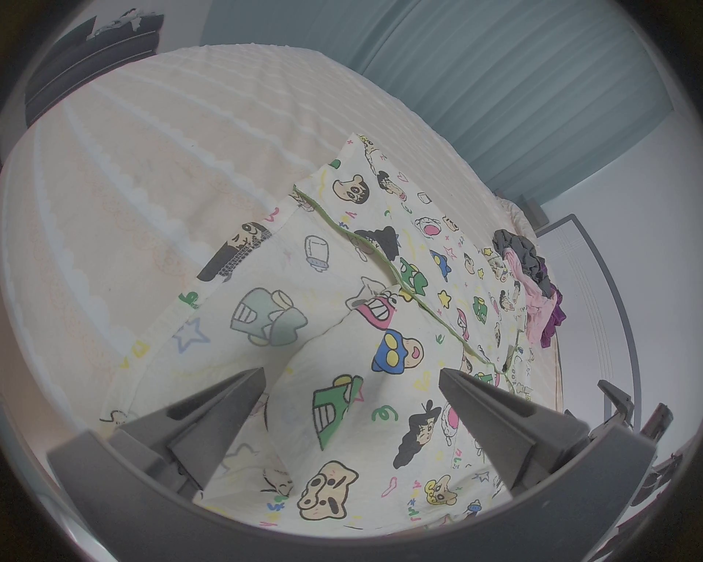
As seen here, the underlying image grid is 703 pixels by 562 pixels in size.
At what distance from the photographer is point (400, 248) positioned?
0.216m

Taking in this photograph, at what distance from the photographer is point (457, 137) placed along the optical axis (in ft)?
3.373

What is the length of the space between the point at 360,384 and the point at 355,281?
0.084 m

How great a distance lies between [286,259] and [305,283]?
23mm

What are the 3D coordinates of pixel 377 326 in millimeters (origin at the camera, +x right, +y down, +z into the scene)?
(20, 34, 138)

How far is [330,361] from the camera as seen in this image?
0.109 metres

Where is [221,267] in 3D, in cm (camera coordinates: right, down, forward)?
(-8.5, -0.9, 11.1)

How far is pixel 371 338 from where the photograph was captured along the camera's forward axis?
0.132 m

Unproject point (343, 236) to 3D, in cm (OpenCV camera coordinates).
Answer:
(-0.7, -4.2, 17.9)

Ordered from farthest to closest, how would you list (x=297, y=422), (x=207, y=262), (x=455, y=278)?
(x=455, y=278) → (x=207, y=262) → (x=297, y=422)

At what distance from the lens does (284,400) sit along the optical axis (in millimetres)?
86

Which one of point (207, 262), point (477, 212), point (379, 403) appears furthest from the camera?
point (477, 212)

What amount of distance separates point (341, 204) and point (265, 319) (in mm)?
141

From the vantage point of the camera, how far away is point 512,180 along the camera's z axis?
3.776 ft

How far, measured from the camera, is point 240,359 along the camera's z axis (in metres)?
0.097

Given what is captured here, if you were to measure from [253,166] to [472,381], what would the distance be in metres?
0.237

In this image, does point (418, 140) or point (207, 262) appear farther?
point (418, 140)

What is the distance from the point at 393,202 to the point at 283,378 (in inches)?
9.63

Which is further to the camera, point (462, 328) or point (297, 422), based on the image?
point (462, 328)

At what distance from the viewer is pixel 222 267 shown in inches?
4.36

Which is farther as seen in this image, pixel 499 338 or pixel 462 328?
pixel 499 338

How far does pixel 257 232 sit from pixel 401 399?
176 millimetres

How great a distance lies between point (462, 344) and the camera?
0.209 meters
